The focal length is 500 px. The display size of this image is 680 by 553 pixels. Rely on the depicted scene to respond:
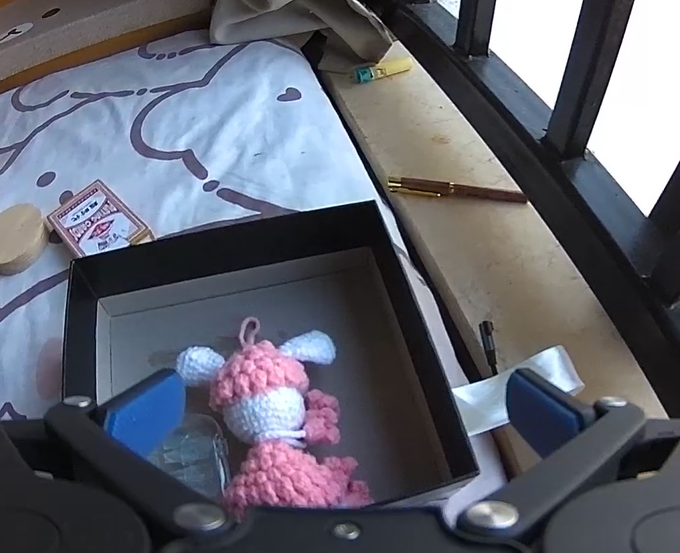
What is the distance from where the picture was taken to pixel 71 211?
0.362 metres

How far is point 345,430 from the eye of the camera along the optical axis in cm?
26.9

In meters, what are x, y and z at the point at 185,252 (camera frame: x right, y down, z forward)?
(-0.094, -0.014, 0.293)

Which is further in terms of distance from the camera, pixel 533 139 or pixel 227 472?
pixel 533 139

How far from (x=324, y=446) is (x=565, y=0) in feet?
1.115

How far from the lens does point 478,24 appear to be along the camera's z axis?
0.380m

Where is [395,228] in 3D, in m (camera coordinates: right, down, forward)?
(0.046, -0.040, 0.410)

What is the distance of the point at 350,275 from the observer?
0.334 m

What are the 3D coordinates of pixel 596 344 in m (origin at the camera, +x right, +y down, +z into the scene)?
(0.206, 0.057, 0.362)

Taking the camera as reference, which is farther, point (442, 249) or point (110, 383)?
point (442, 249)

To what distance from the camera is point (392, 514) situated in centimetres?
5.8

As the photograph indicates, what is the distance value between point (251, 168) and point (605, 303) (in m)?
0.296

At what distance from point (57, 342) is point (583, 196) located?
1.250ft

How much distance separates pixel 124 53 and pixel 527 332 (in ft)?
1.819

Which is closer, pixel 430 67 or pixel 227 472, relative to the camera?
pixel 227 472

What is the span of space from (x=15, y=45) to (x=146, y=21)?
0.576 feet

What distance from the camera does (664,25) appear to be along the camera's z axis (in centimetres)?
23.1

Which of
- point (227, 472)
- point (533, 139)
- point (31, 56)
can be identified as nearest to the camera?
point (227, 472)

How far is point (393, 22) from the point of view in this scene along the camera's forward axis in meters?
0.504

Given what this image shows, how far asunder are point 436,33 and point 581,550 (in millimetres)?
472

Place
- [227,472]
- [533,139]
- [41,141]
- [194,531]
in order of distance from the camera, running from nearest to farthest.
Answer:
[194,531] < [227,472] < [533,139] < [41,141]

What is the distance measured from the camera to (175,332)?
0.316 meters

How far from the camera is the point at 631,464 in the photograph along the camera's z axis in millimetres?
75
